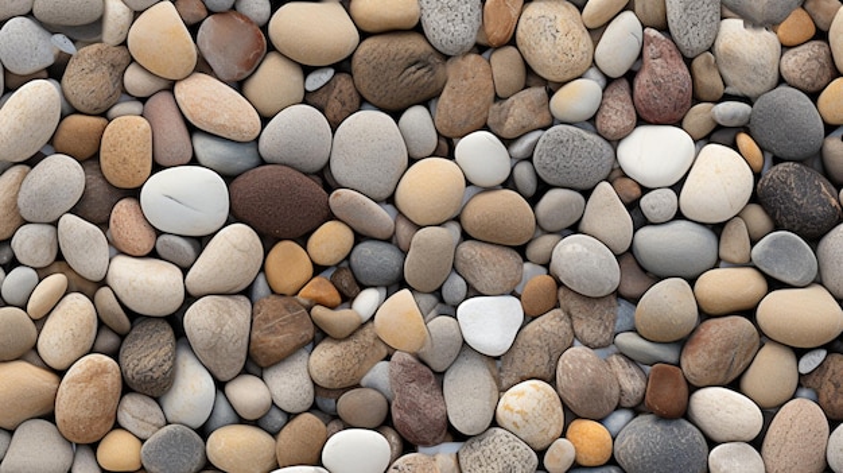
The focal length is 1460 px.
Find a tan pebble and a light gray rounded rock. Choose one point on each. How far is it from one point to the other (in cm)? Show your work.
Tan pebble: at (217, 108), depth ≈ 76.3 cm
Light gray rounded rock: at (185, 201), depth ≈ 75.8 cm
Offset in the image plane ≈ 5.1 cm
Depth offset = 76.3 − 75.8 = 0.5 cm
Total distance = √(offset in the image plane² + depth offset²) = √(5.1² + 0.5²) = 5.1 cm
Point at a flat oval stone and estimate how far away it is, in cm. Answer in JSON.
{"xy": [397, 70], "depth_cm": 77.1}
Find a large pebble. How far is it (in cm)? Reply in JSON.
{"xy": [278, 201], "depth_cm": 76.5}
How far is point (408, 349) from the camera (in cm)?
77.2
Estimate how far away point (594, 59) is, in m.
0.779
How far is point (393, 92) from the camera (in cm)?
77.4
